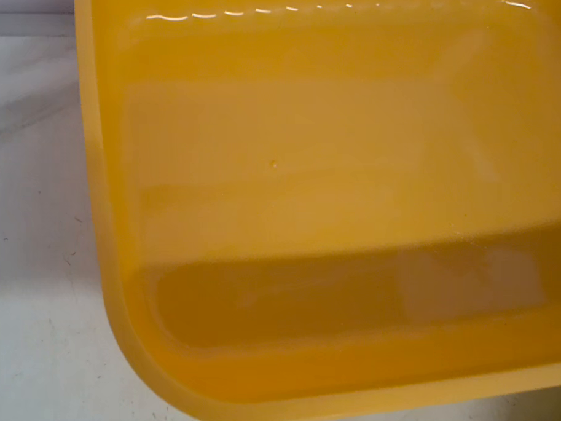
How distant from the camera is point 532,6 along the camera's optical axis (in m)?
0.367

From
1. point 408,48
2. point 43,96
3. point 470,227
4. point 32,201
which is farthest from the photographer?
point 408,48

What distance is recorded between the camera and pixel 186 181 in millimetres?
234

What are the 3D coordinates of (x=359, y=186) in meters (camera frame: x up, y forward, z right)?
(0.013, 0.271, 0.042)

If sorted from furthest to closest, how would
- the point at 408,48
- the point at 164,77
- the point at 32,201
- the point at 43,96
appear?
1. the point at 408,48
2. the point at 164,77
3. the point at 43,96
4. the point at 32,201

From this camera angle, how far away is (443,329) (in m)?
0.261

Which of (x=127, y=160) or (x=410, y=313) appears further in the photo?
(x=410, y=313)

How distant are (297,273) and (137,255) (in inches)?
3.47

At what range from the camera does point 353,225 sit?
26.1 cm

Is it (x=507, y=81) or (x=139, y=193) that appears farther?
(x=507, y=81)

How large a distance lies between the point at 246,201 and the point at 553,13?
26.4 cm

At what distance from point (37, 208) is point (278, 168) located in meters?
0.142

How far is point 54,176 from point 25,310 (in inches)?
2.84

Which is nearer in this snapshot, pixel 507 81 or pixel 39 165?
pixel 39 165

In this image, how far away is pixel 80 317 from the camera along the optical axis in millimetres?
192

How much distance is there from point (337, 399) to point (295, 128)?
0.159 metres

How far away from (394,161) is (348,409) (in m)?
0.165

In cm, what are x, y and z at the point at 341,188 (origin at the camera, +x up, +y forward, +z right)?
(1.1, 26.6, 3.2)

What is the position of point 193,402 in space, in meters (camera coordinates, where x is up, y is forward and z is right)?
(-0.063, 0.140, -0.030)

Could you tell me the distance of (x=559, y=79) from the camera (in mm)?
360

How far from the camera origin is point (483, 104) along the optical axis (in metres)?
0.330

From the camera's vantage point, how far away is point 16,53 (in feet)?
0.741

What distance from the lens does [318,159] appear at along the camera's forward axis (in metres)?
0.269
